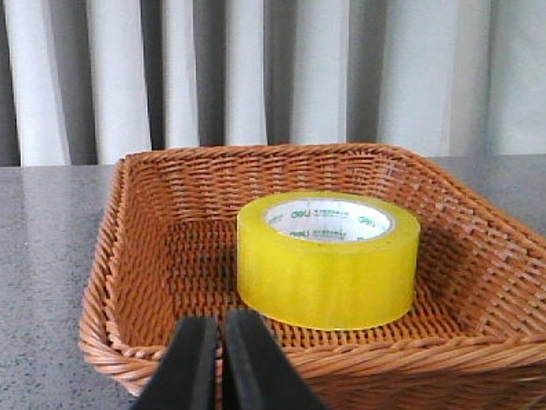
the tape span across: 10.5cm
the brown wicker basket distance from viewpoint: 35.6cm
